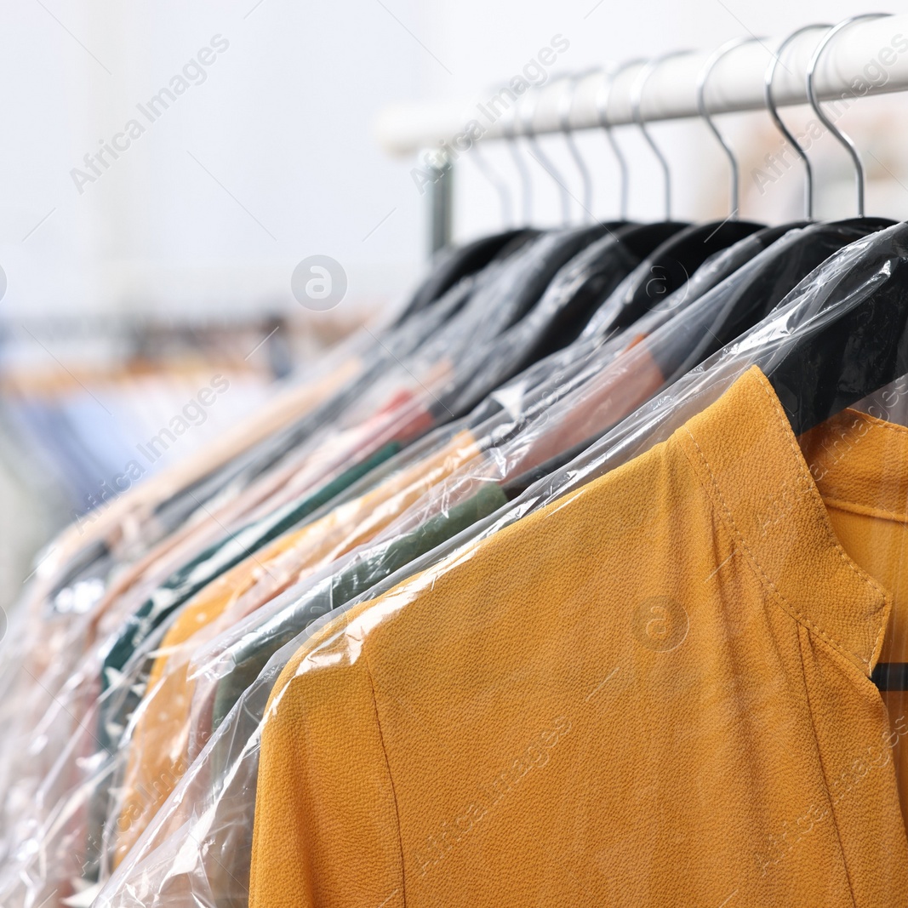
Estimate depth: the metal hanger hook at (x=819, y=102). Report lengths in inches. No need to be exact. about 35 in
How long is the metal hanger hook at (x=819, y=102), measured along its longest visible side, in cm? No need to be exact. about 10 cm
